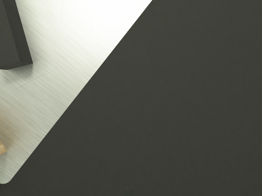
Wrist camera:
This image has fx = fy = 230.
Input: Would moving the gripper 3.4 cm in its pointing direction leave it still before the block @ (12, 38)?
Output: Yes
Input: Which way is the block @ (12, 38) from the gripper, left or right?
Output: Pretty sure it's left.
